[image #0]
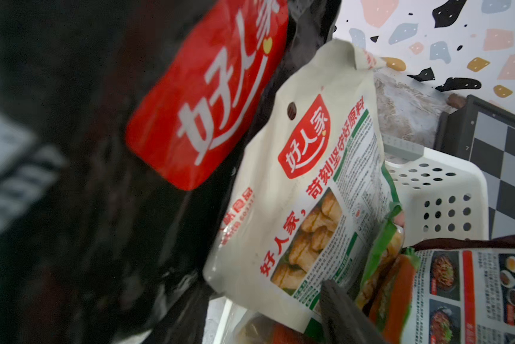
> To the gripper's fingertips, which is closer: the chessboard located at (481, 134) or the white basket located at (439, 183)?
The white basket
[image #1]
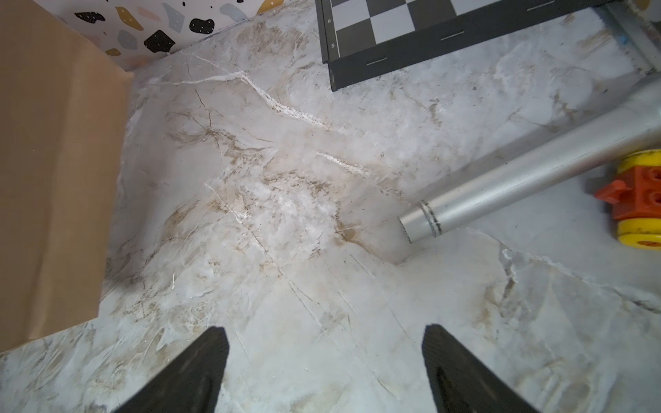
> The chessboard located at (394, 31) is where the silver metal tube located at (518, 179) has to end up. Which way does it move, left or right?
Left
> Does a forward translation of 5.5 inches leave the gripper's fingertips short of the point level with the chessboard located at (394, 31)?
Yes
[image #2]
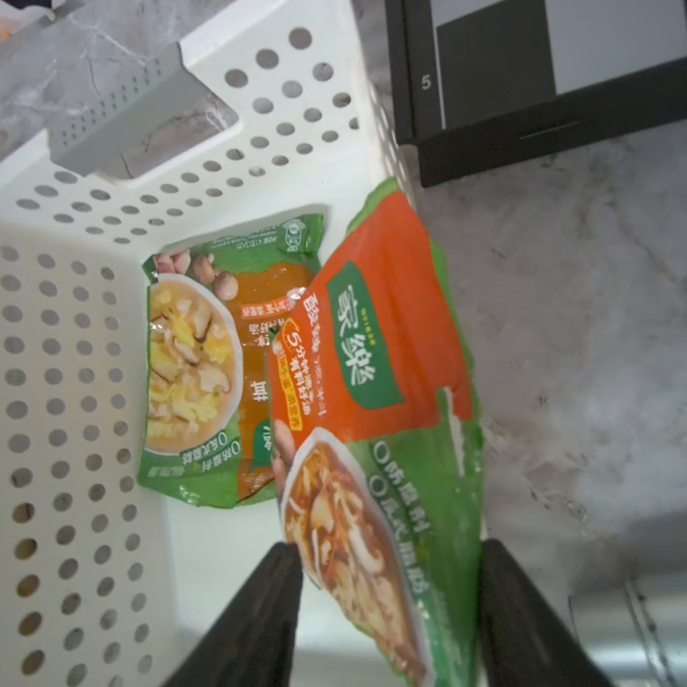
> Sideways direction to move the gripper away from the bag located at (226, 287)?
Right
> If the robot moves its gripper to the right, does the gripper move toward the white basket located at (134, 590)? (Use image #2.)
No
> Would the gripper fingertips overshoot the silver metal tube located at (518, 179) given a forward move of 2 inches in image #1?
No
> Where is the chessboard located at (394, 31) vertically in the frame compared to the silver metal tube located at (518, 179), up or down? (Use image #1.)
Up
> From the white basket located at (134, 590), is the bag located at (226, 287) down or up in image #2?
Up
